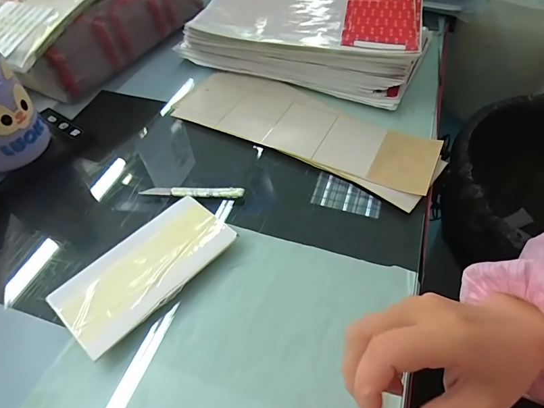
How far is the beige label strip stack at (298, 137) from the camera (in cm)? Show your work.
Opposite edges: (199, 83), (433, 181)
Real size across the line of sight ~ 32.3 cm
Size in the image = sqrt((433 - 199)**2 + (181 - 83)**2) = 254 px
Focal length ~ 380 px
Depth = focal length * real size / size in the image = 380 * 32.3 / 254 = 48.3 cm
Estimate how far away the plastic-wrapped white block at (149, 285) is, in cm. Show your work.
Opposite edges: (68, 330), (213, 214)
Real size across the line of sight ~ 17.1 cm
Size in the image = sqrt((213 - 68)**2 + (330 - 214)**2) = 186 px
Depth = focal length * real size / size in the image = 380 * 17.1 / 186 = 34.9 cm
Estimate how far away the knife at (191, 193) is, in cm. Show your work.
Opposite edges: (138, 193), (244, 192)
Real size across the line of sight ~ 11.7 cm
Size in the image = sqrt((244 - 138)**2 + (193 - 192)**2) = 106 px
Depth = focal length * real size / size in the image = 380 * 11.7 / 106 = 41.9 cm
